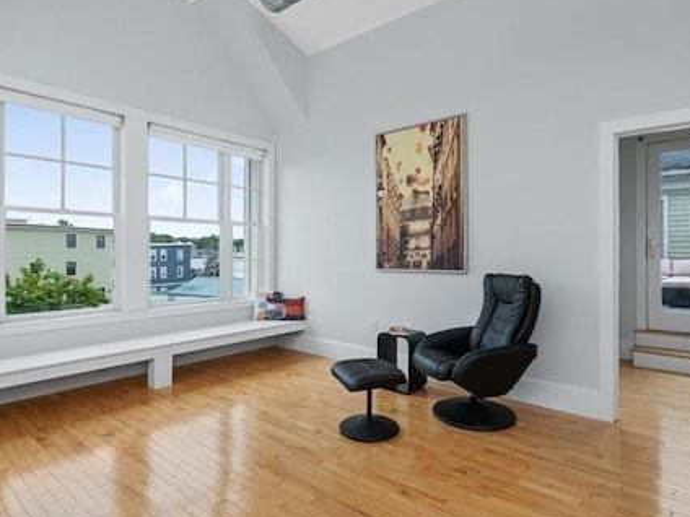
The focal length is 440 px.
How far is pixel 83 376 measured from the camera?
425cm

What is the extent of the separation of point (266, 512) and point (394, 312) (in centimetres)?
265

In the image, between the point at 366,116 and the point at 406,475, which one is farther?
the point at 366,116

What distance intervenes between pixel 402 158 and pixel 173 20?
2.90 meters

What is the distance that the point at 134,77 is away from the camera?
14.6ft

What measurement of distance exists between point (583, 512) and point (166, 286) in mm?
4330

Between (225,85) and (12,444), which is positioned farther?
(225,85)

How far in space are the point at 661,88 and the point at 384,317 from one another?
3075mm

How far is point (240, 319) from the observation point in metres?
5.46

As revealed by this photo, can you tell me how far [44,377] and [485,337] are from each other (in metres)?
3.41

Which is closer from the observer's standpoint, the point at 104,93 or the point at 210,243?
the point at 104,93

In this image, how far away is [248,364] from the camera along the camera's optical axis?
500 centimetres

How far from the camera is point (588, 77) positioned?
3.21 m

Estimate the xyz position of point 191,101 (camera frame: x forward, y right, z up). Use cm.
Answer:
(489, -170, 176)

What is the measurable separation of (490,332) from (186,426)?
2.40 meters

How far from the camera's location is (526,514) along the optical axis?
209 centimetres

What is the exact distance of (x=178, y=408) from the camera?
11.9 ft

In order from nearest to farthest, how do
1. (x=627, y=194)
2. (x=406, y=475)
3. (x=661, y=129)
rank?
(x=406, y=475) < (x=661, y=129) < (x=627, y=194)

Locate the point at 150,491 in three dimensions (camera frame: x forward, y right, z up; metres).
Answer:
(2.38, -1.02, -1.23)

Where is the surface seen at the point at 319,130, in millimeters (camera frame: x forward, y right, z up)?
(5250, -293, 1554)

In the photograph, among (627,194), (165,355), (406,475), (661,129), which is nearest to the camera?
(406,475)

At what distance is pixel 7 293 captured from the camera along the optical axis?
381cm

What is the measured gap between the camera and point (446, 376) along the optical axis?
9.98ft
